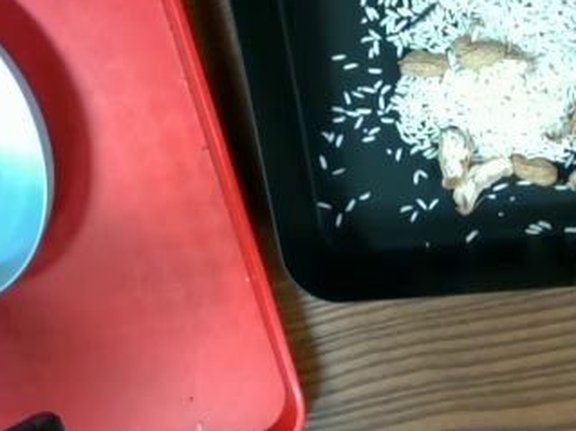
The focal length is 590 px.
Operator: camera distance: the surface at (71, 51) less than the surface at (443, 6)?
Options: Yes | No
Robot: No
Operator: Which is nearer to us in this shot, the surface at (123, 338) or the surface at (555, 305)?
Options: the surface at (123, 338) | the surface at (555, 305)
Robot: the surface at (555, 305)
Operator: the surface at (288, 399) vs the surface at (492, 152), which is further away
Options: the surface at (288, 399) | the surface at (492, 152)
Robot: the surface at (288, 399)
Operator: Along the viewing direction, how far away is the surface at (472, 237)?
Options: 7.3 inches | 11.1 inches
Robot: 11.1 inches
